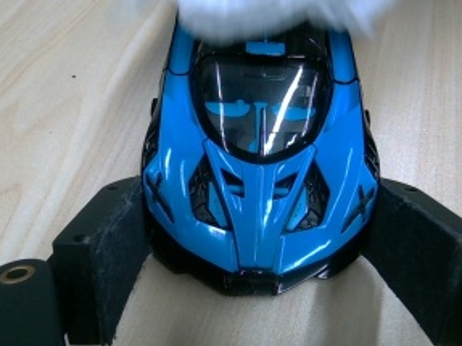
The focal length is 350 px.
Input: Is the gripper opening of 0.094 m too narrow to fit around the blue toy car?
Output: No.
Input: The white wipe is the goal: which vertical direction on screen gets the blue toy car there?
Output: Up.
